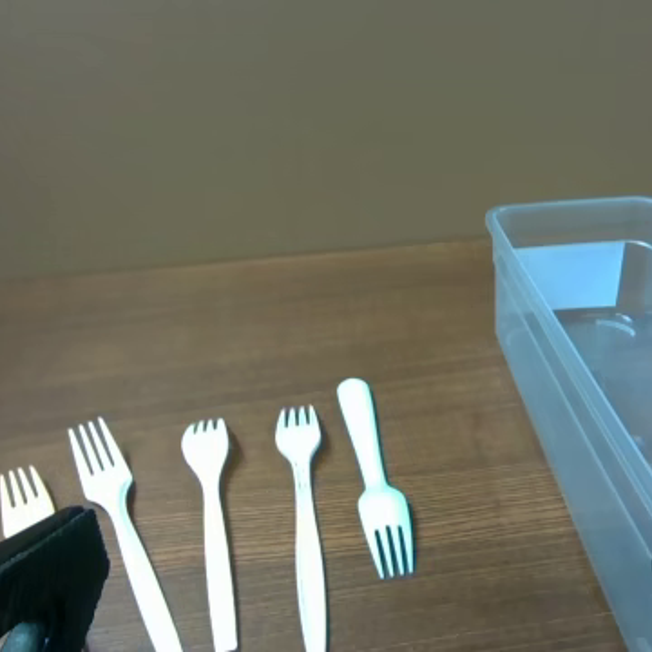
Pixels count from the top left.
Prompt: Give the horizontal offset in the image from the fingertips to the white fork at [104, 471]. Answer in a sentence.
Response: The off-center distance of the white fork at [104, 471] from the gripper centerline is 0.171 meters left.

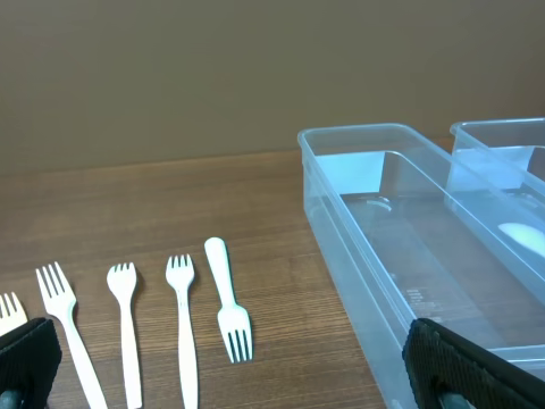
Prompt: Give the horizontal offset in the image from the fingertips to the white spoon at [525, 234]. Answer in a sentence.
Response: The off-center distance of the white spoon at [525, 234] from the gripper centerline is 0.259 meters right.

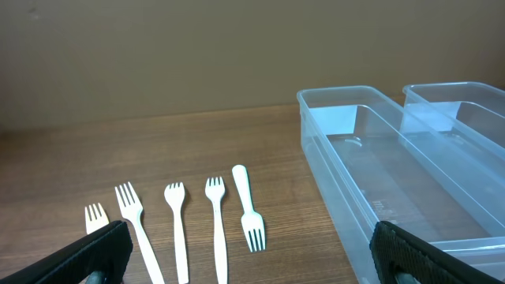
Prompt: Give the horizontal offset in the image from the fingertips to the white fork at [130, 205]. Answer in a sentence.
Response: The off-center distance of the white fork at [130, 205] from the gripper centerline is 0.171 meters left.

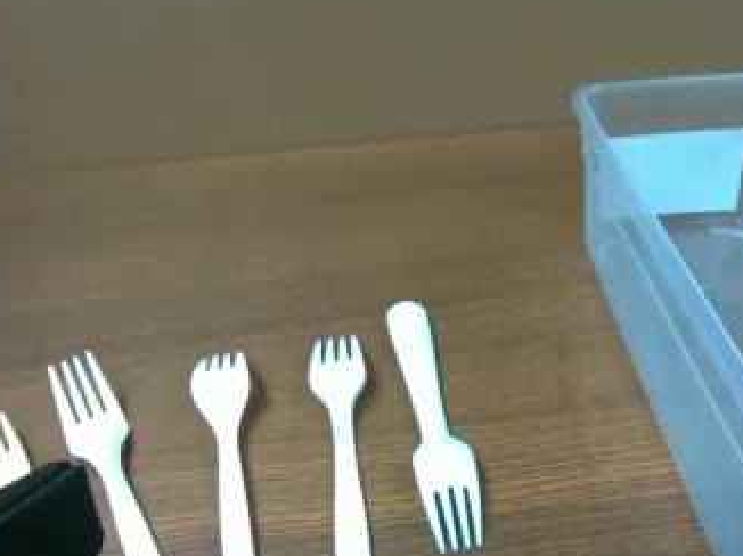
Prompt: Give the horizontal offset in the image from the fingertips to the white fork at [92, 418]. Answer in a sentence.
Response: The off-center distance of the white fork at [92, 418] from the gripper centerline is 0.173 meters left.

